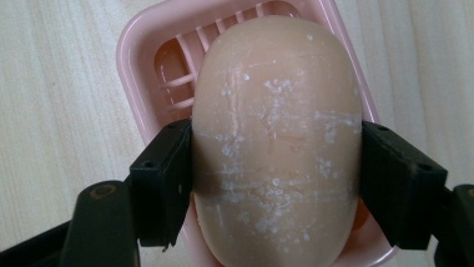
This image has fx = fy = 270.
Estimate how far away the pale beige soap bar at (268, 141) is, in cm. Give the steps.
Physical size ≈ 4.7 cm
Edges: (193, 141), (359, 141)
Apparent size = 359 − 193 = 166 px
Depth = focal length × physical size ÷ apparent size = 270 × 4.7 ÷ 166 = 7.6 cm
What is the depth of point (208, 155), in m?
0.075
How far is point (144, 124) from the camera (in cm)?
9.9
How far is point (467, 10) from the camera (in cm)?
12.9
